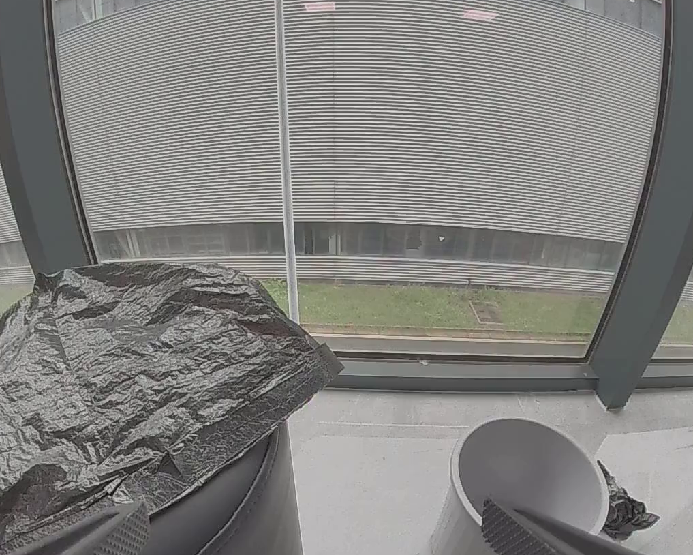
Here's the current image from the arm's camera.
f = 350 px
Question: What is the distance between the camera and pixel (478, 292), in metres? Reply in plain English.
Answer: Pixel (478, 292) lies at roughly 0.853 m from the camera.

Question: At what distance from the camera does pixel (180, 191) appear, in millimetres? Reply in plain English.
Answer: Pixel (180, 191) is at a depth of 741 mm.

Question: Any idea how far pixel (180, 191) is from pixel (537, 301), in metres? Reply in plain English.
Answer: The straight-line distance between pixel (180, 191) and pixel (537, 301) is 0.908 m.

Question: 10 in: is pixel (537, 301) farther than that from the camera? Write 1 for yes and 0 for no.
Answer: 1

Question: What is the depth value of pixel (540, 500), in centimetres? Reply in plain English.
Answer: Measured from the camera, pixel (540, 500) is 46.6 cm away.

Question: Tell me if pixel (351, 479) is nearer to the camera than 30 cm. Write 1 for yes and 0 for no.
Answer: 0

